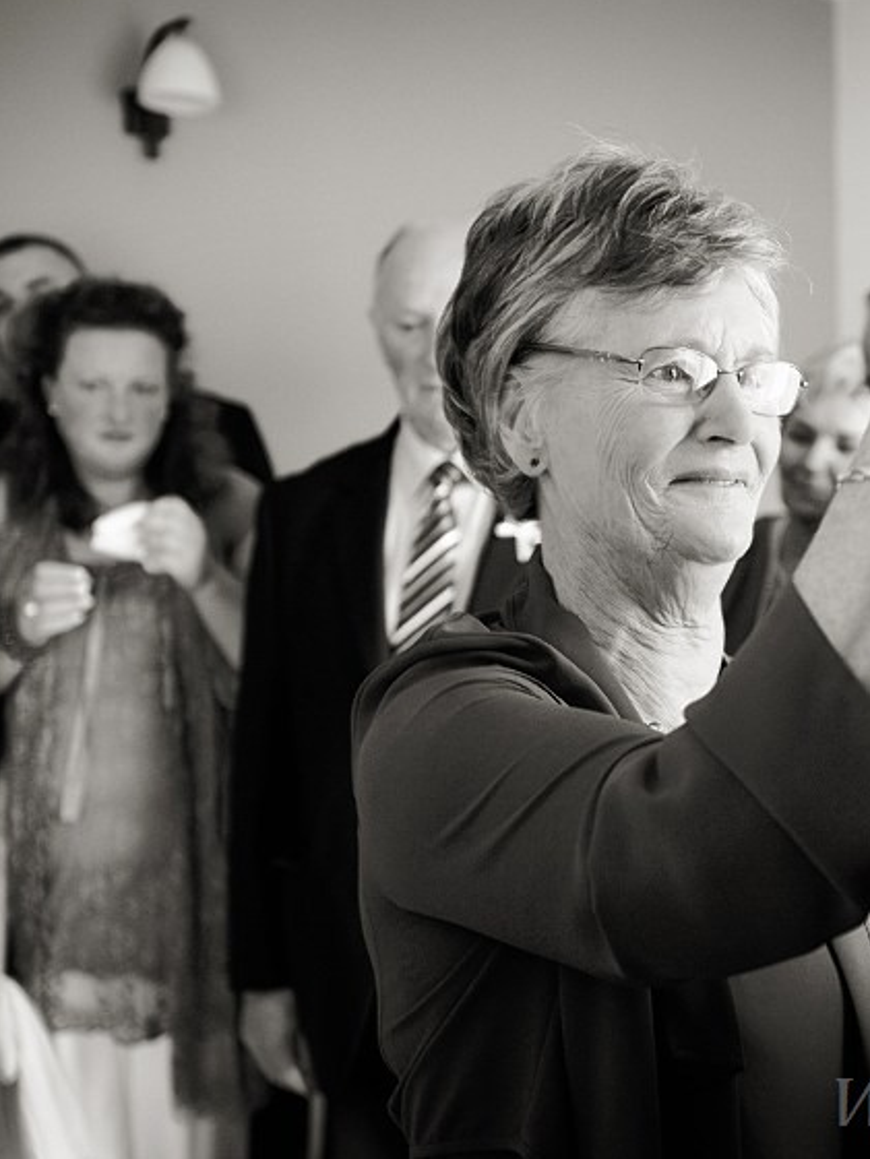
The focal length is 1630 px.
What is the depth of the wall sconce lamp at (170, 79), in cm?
417.6
